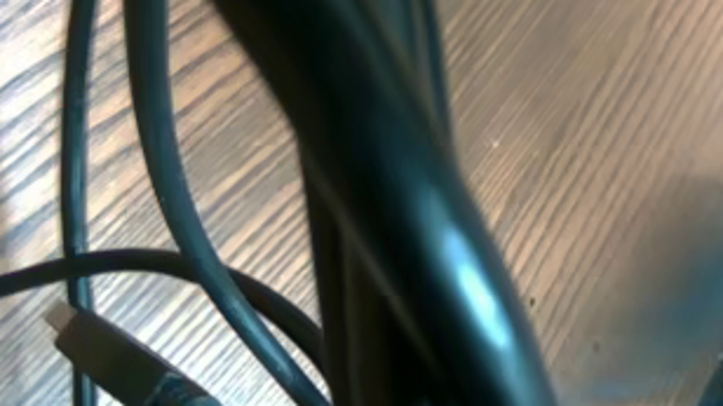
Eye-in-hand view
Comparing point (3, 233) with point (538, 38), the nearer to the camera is point (3, 233).
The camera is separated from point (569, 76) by 14.2 inches.
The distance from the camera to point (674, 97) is 16.4 inches.
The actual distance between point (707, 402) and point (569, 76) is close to 8.6 inches.
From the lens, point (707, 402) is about 16.8 inches away.
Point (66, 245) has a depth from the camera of 8.7 inches.
